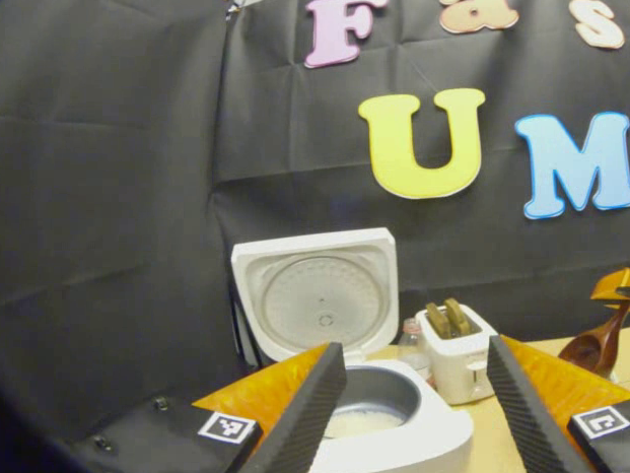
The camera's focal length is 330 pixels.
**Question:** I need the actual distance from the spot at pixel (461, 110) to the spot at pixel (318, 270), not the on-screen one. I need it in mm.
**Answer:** 664 mm.

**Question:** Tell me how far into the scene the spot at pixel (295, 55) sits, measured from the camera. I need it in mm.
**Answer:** 975 mm.

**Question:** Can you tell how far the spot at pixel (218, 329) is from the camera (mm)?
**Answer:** 1001 mm.

